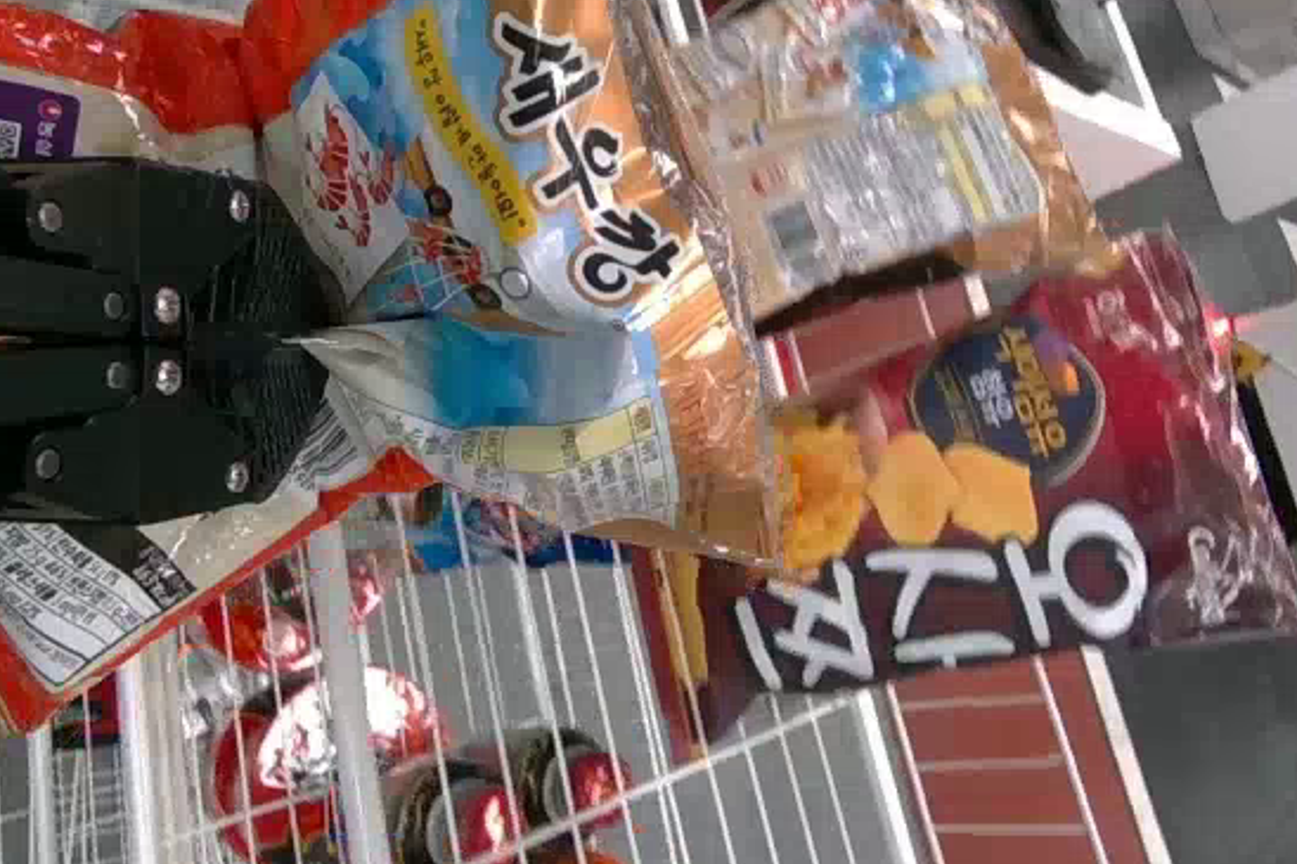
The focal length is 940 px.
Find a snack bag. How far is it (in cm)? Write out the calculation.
Pixel: (1028, 484)
Edge pixels: (644, 621), (1240, 426)
Span in pixels = sqrt((1240 - 644)^2 + (621 - 426)^2) = 627 px
True span: about 24.0 cm
Distance = focal length * true span / span in pixels = 940 * 24.0 / 627 = 36.0 cm
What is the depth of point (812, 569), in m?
0.354
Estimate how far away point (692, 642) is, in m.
0.373
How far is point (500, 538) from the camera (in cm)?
48.9
